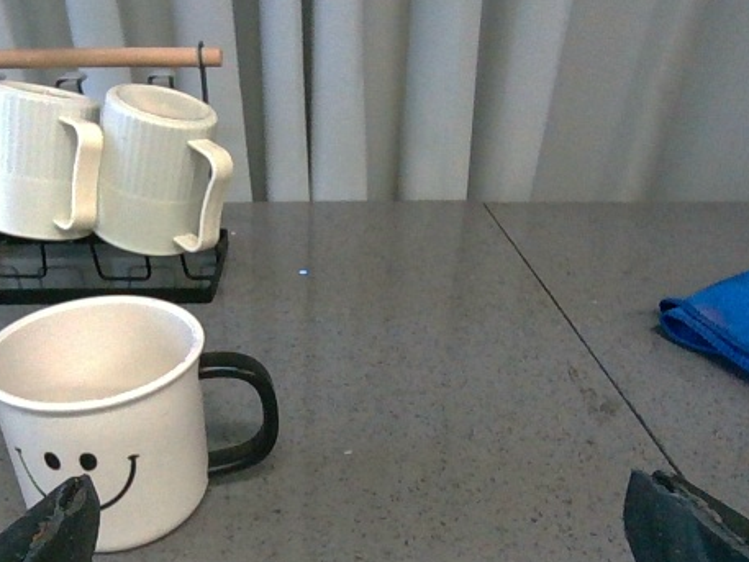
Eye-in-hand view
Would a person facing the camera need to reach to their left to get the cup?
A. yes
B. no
B
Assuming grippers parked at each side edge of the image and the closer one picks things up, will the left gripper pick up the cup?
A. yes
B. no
A
